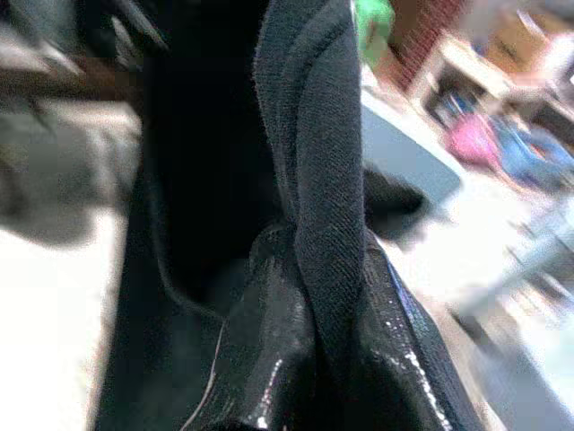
(1) Distance of the spot at pixel (352, 127) relative to the spot at pixel (344, 17)? Answer in millimeters. A rough figure will do.
Solution: Roughly 19 mm
(2) Distance of the spot at pixel (298, 85) relative to the spot at pixel (483, 291)? Answer in millimeters. A rough figure will do.
Solution: Roughly 1139 mm
(3) Distance of the spot at pixel (392, 305) relative to the spot at pixel (318, 128)? Answer in millimeters. A rough figure will do.
Solution: Roughly 32 mm
(4) Tell me the distance from the viewpoint to the spot at pixel (318, 128). Answer in millimeters. A rough figure will do.
Solution: Roughly 62 mm
(5) Which is farther out, the spot at pixel (344, 17) or the spot at pixel (483, 291)?
Solution: The spot at pixel (483, 291)
